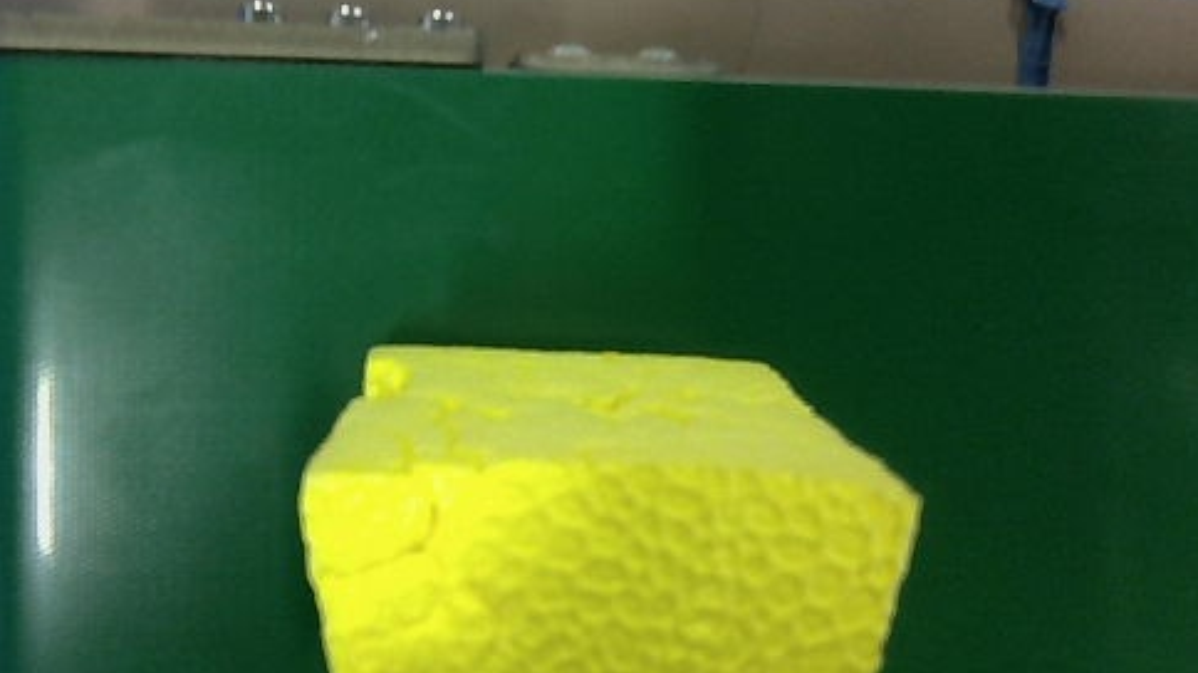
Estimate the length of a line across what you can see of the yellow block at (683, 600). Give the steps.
Real size ≈ 5.7 cm
Edges: (318, 600), (894, 600)
Size in the image = 894 - 318 = 576 px
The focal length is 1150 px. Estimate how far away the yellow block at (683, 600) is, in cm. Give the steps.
Distance = focal length * real size / size in the image = 1150 * 5.7 / 576 = 11.4 cm
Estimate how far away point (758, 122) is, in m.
0.18
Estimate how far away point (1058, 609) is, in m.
0.18
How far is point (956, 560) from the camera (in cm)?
18.3
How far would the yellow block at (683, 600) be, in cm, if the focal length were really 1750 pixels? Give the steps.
Distance = focal length * real size / size in the image = 1750 * 5.7 / 576 = 17.3 cm
